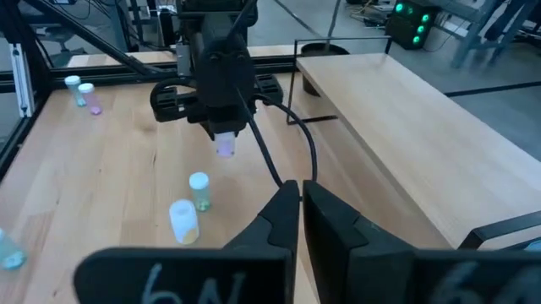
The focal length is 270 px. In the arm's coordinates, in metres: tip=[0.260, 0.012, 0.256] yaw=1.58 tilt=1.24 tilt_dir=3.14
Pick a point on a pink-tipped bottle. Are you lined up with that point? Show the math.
Pink-tipped bottle: at (225, 145)
Where the gripper would land, going straight down: below the image
Gap right in the image ≈ -0.078 m
Gap up in the image ≈ 0.281 m
Image right, in the arm's axes = (cos(yaw), sin(yaw)) = (cos(1.58), sin(1.58)) = (-0.009, 1.000)
Image up, in the arm's axes = (-sin(yaw), cos(yaw)) = (-1.000, -0.009)
Move = gap right * image right + gap up * image up = -0.078 * (-0.009, 1.000) + 0.281 * (-1.000, -0.009) = (-0.280, -0.081) m
Target = tip + move = (0.260, 0.012) + (-0.280, -0.081) = (-0.020, -0.069) m
Distance to move = sqrt((-0.280)^2 + (-0.081)^2) = 0.291 m
Lined up (within 0.02 m)? 0.291 >= 0.02, so no
